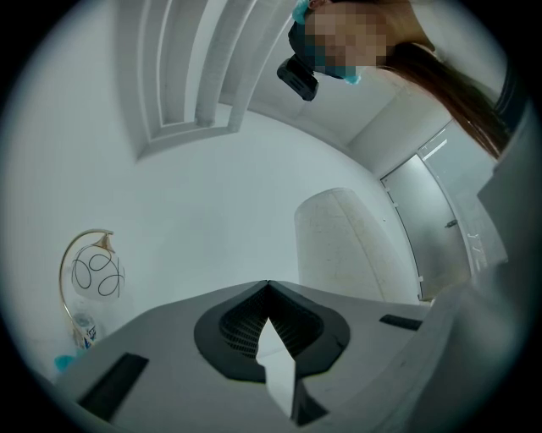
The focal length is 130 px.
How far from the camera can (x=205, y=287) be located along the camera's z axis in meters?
0.374

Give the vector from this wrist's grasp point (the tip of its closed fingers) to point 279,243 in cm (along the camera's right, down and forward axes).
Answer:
(2.7, 7.7, 46.8)

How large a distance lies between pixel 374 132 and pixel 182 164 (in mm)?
3889

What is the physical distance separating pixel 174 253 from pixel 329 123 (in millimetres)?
3442

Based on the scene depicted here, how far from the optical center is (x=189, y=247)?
1.355 feet

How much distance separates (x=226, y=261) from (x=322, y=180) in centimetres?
97.3

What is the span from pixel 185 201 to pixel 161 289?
35.2 centimetres

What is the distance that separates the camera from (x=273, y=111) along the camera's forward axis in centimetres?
180.4

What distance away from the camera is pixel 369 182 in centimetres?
186.2

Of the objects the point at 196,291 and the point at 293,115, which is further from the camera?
the point at 293,115

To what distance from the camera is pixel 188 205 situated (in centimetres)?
48.3

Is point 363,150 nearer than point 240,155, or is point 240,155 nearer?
point 240,155

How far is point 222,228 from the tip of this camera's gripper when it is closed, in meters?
0.443

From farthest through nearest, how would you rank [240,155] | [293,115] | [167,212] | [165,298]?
[293,115]
[240,155]
[167,212]
[165,298]

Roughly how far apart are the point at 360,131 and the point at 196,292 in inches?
162.61

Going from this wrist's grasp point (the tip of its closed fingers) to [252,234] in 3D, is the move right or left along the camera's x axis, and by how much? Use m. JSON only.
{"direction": "left", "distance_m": 0.089}

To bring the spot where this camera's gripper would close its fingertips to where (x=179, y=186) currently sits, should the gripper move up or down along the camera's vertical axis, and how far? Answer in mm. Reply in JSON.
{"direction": "up", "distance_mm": 188}

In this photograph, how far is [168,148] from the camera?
1.833ft

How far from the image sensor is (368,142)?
96.38 inches

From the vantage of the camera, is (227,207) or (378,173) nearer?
(227,207)

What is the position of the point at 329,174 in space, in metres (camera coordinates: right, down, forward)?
(0.567, -0.408, 1.159)

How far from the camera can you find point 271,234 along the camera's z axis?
58.4 cm

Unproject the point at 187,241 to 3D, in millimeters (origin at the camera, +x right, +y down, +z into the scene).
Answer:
(-311, 95, 419)

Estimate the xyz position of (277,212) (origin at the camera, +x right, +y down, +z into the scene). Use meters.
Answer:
(0.031, -0.017, 0.662)

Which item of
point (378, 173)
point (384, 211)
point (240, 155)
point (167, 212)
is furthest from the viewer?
point (378, 173)

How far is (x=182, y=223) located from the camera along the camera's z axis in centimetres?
43.9

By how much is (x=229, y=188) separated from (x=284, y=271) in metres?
0.472
